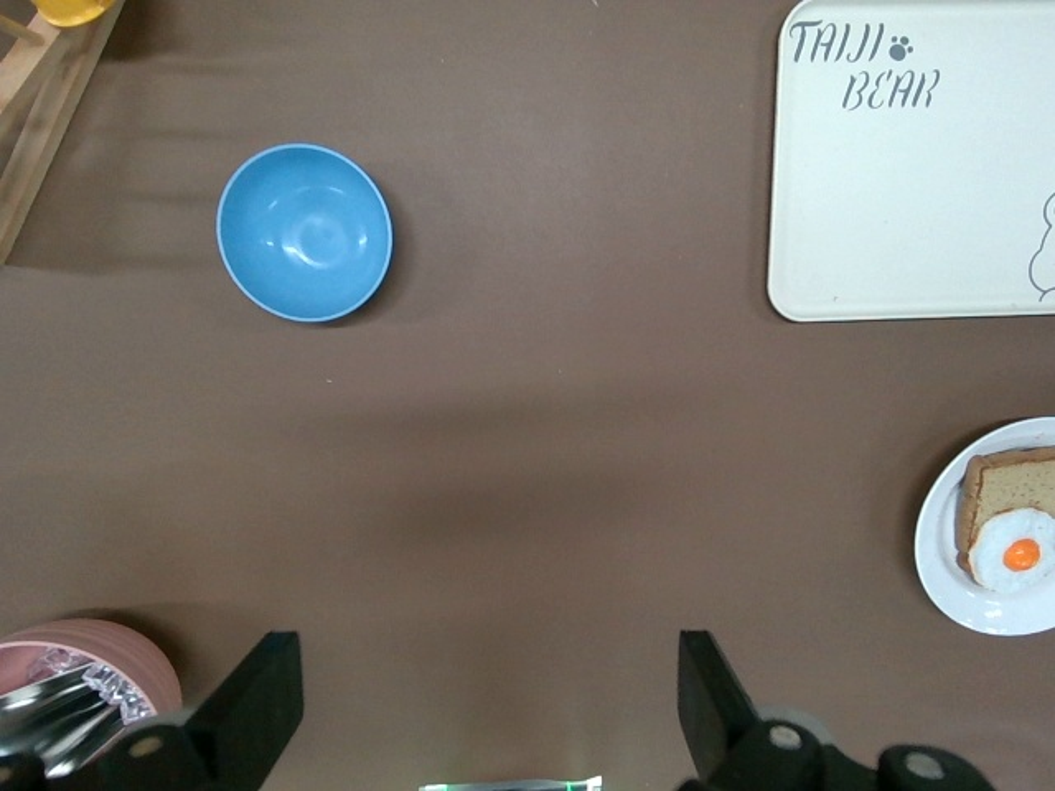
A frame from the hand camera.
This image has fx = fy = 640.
Q1. Please work out how wide the blue bowl at 305,231 is. No need to be exact.
A1. 133 mm

Q2. closest to cam between the blue bowl at 305,231 and the plate at 947,569?
A2. The blue bowl

Q3. camera to the cream tray at 890,216 distance pls
No need to be exact.
A3. 556 mm

